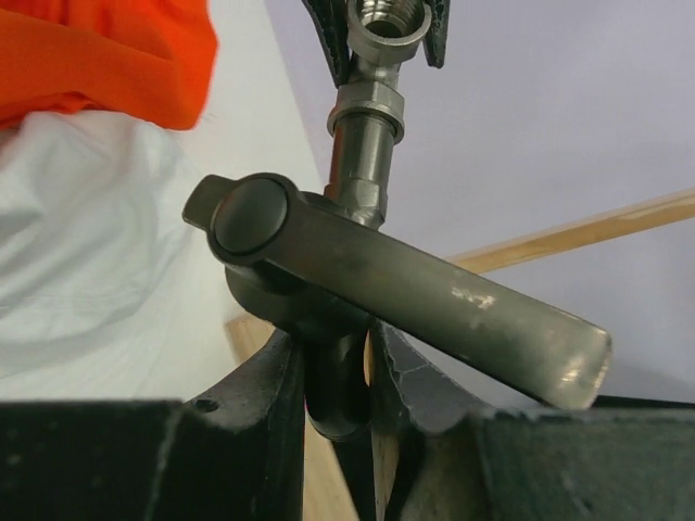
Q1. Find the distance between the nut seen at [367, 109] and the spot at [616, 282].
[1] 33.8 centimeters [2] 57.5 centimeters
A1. [2] 57.5 centimeters

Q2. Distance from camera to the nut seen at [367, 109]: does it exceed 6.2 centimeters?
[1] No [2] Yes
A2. [2] Yes

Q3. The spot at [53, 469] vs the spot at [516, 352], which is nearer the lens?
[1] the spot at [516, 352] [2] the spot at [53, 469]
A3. [2] the spot at [53, 469]

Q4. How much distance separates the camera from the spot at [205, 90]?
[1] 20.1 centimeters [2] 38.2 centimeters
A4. [2] 38.2 centimeters

